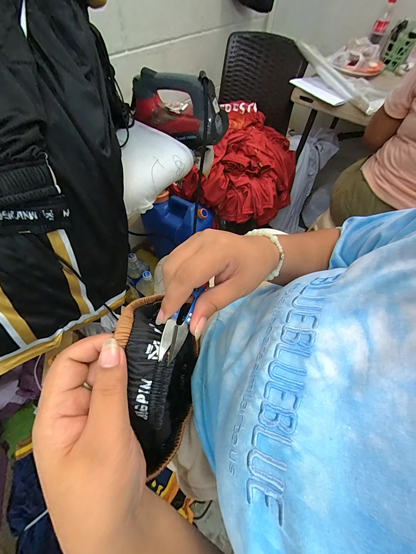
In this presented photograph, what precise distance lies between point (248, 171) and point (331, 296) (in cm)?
82.6

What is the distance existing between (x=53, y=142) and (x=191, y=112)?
14.32 inches

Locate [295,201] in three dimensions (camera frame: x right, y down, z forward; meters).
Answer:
(0.480, -0.419, 1.258)

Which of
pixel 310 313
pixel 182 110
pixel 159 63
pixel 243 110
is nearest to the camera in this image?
pixel 310 313

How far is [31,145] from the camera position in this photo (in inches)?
11.15

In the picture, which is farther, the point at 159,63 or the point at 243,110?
the point at 243,110

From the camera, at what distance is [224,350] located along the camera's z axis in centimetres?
30.3

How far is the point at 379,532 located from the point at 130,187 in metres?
0.527

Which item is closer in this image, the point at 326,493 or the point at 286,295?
the point at 326,493

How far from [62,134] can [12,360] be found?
14.74 inches

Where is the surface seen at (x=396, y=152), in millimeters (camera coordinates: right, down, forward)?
(444, -293, 538)

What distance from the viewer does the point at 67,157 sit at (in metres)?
0.332

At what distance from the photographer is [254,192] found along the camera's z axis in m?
0.915

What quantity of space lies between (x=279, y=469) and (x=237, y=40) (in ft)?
4.354

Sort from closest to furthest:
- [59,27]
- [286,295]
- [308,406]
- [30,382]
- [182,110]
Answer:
[308,406], [286,295], [59,27], [182,110], [30,382]

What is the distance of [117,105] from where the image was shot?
1.649 ft

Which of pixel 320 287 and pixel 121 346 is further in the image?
pixel 320 287

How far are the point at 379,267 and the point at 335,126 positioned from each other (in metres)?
1.220

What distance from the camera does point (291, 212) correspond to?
4.325 ft

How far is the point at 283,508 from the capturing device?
0.428 feet

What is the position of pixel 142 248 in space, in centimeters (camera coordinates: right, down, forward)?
(-37.5, -16.2, 130.2)

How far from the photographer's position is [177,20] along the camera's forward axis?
833mm

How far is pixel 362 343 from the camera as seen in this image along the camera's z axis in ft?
0.551
